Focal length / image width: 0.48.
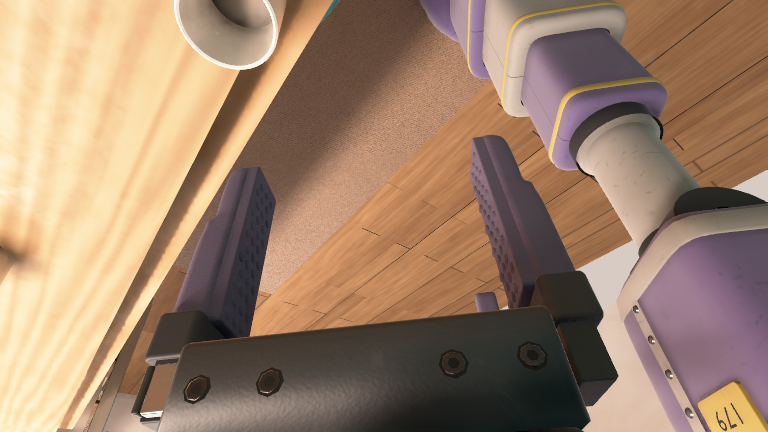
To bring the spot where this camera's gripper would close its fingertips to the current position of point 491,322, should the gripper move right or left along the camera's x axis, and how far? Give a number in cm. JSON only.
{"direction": "right", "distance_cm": 2.4}

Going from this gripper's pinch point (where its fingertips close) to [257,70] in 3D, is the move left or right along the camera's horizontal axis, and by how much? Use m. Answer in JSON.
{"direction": "left", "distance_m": 0.174}

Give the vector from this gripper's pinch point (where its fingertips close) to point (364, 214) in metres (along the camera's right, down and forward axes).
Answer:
(-0.102, 0.007, 1.986)

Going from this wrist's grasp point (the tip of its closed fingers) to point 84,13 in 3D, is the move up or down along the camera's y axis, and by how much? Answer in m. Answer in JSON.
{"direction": "up", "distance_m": 0.208}

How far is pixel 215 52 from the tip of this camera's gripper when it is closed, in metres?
0.336

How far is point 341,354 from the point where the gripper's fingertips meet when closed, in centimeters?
7.4

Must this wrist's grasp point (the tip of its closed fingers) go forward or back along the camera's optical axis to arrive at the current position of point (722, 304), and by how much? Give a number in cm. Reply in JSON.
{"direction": "forward", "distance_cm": 19.0}

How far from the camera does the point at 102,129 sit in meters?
0.533

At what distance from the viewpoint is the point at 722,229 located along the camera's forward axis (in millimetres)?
346

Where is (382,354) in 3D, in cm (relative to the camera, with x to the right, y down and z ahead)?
(0.0, 2.4, 6.7)

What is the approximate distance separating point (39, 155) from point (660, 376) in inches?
33.67

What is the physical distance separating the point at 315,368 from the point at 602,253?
285.6 cm

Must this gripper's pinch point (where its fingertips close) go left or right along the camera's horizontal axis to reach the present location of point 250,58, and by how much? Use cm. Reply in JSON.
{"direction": "left", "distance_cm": 13.1}

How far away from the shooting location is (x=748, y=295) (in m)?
0.309

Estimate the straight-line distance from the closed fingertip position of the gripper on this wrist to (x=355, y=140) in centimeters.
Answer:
163.0

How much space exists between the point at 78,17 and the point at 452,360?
55.9 cm

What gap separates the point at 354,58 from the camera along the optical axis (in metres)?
1.439

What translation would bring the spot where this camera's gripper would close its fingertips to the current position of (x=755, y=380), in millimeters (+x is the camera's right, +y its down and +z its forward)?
(288, 140, 162)

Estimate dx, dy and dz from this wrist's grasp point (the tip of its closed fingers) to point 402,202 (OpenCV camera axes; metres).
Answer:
(0.105, -0.057, 1.929)

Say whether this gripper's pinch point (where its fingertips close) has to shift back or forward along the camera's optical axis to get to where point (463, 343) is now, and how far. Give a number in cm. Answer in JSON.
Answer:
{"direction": "back", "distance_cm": 6.3}
